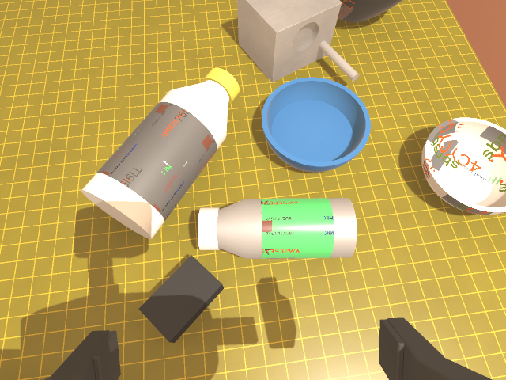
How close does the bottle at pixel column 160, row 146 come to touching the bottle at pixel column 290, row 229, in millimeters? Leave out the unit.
17
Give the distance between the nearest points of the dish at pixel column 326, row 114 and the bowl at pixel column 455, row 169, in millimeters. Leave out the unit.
43
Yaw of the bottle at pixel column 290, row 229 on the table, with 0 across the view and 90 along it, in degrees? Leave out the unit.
1
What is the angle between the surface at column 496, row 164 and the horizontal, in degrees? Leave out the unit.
48
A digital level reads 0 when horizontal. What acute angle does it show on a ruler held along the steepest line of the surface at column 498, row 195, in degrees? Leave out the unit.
47
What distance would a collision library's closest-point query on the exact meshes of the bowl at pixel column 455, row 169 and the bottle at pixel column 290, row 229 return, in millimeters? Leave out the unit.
69
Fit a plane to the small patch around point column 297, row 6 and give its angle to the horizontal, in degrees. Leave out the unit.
0
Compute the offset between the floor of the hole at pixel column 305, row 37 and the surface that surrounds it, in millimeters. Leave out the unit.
6
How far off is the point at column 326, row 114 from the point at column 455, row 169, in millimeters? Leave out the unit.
117
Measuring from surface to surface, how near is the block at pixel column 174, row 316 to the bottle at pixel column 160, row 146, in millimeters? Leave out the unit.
28
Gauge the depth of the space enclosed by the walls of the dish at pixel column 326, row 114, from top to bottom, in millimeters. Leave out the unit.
19
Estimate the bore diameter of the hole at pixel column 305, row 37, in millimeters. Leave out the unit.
29
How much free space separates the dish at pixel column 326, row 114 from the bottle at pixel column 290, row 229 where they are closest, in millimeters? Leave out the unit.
27
